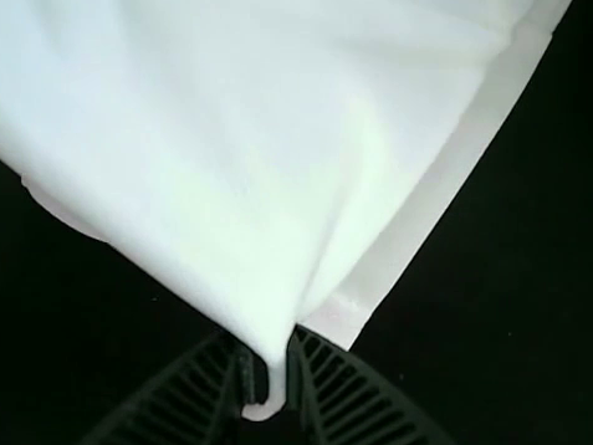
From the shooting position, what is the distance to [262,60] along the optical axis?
0.16 metres

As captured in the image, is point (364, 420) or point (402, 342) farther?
point (402, 342)

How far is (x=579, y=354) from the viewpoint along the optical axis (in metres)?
0.19

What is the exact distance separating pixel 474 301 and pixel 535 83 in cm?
6.9

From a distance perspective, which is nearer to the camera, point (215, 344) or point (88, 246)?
point (215, 344)

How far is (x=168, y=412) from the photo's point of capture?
0.10 meters

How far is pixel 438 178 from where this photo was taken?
0.17m

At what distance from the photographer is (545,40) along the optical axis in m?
0.16

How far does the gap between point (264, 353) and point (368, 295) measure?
60 mm

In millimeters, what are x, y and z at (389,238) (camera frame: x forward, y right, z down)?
(172, 28, 5)

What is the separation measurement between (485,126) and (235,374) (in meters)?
0.10

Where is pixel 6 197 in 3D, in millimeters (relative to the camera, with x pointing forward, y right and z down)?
(174, -89, -8)

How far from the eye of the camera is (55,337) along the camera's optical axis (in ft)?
0.61

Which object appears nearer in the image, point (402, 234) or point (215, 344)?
point (215, 344)

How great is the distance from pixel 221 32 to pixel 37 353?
121mm

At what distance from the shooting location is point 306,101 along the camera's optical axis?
0.16m

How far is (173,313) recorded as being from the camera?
18.6 centimetres

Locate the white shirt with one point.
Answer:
(214,141)
